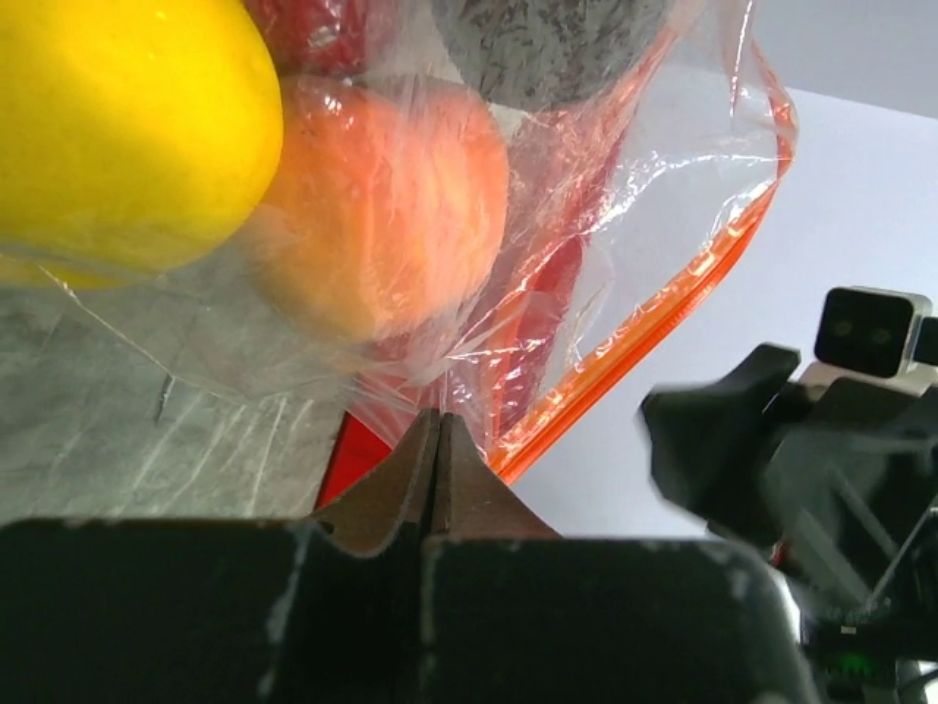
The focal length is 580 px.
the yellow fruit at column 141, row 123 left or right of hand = Left
